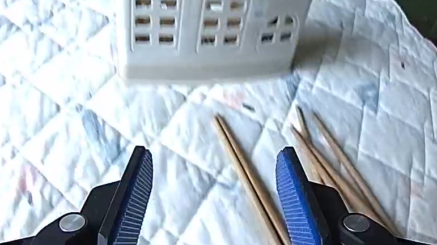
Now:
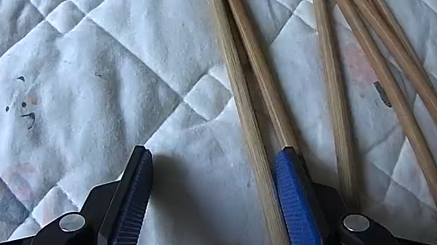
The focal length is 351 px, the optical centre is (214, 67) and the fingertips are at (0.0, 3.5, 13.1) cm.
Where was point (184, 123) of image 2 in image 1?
out of view
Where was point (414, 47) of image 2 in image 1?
[387, 212]
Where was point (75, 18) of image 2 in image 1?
[173, 242]
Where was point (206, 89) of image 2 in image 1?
out of view
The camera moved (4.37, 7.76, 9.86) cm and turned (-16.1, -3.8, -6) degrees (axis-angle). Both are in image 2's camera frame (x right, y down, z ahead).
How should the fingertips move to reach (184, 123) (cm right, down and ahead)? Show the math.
In image 1: out of view, so can't triangulate
Estimated depth ≈ 13.5 cm
Right of the camera = (x − centre x) × depth ÷ focal length = (184 − 214) × 13.5 ÷ 351 = -1.2 cm
Down from the camera = (y − centre y) × depth ÷ focal length = (123 − 67) × 13.5 ÷ 351 = 2.2 cm
Offset = (right, down, depth) − fingertips = (-1.2, 2.2, 13.5) − (0.0, 3.5, 13.1) = (-1.2, -1.3, 0.4) cm
Between the fingers? maybe
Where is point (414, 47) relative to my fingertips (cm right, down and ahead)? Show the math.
In image 1: (387, 212)
Lens distortion: too large to triangulate
Estimated depth ≈ 18.0 cm
Right of the camera ≈ 11.6 cm
Down from the camera ≈ -1.2 cm
Offset = (right, down, depth) − fingertips = (11.6, -1.2, 18.0) − (0.0, 3.5, 13.1) = (11.6, -4.7, 4.9) cm
Between the fingers? no
